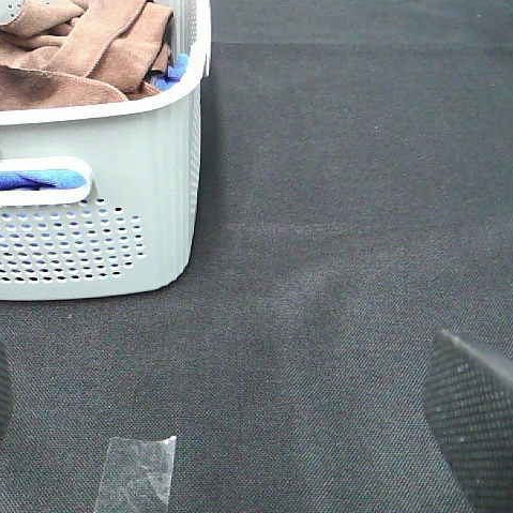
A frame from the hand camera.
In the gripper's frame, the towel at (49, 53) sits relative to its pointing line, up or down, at 5.3 centimeters up.
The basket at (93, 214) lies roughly 24.4 centimeters from the fingertips.
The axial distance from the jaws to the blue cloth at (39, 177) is 22.7 centimeters.
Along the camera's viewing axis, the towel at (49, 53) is 49.2 centimeters out.
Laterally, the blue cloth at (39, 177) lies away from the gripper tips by 11.1 centimeters left.
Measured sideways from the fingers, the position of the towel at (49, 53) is 15.0 centimeters left.
